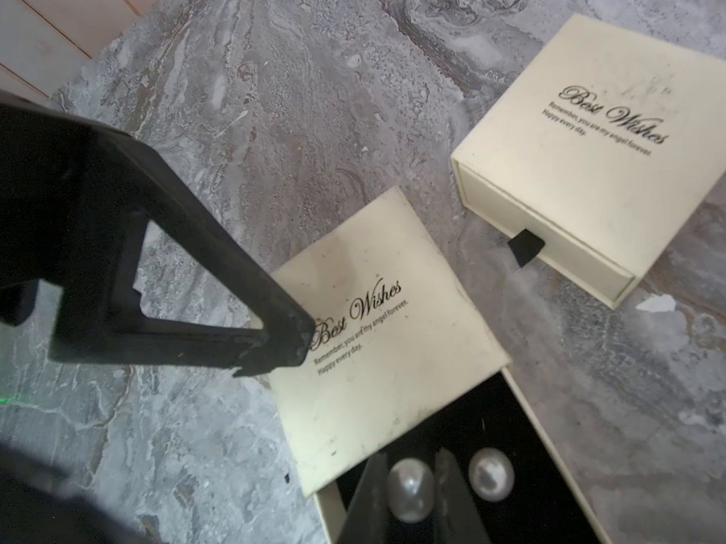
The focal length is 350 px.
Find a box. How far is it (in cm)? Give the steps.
Location: (594, 157)
Edge pixels: (528, 66), (701, 201)
Size in pixels = √((701 - 528)² + (201 - 66)²) = 219 px
Actual size ≈ 7.9 cm
Depth = focal length × actual size / size in pixels = 350 × 7.9 / 219 = 12.6 cm
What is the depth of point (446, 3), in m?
0.222
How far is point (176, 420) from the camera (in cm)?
17.5
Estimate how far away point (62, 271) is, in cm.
9.0
